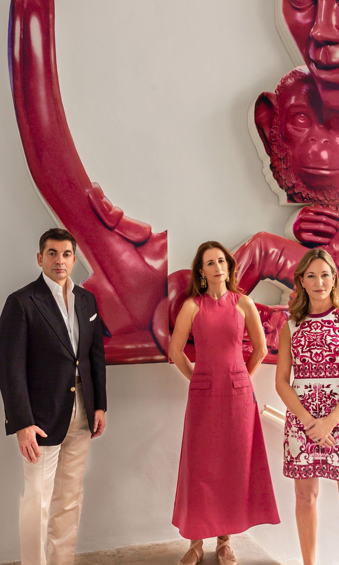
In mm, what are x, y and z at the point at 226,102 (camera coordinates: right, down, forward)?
(344, -1077, 3309)

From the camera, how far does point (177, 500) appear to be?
9.16ft

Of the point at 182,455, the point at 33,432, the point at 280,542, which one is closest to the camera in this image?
the point at 33,432

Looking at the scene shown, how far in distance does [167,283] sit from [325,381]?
40.7 inches

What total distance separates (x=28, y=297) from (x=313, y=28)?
237 cm

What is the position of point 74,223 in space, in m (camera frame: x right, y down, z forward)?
(-0.52, -0.32, 3.00)

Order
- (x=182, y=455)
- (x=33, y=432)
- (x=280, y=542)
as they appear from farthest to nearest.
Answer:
(x=280, y=542)
(x=182, y=455)
(x=33, y=432)

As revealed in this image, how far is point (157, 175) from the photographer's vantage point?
3.19 meters

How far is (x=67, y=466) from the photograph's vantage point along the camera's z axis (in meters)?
2.63

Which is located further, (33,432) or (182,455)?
(182,455)

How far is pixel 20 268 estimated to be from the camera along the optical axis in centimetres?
297

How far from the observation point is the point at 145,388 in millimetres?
3155

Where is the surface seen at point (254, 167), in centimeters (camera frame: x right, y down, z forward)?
(52, -70, 335)

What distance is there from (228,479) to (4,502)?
1226 millimetres

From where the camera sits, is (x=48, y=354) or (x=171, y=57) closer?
(x=48, y=354)

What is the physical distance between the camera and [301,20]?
3346 millimetres

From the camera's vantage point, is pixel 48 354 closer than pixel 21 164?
Yes

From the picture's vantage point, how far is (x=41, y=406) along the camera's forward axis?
2437 mm

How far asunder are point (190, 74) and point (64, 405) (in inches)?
80.2

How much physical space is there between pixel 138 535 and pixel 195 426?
2.90 feet

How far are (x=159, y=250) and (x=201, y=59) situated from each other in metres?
1.17

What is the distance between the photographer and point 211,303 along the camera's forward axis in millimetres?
2838

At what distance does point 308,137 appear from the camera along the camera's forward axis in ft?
11.0
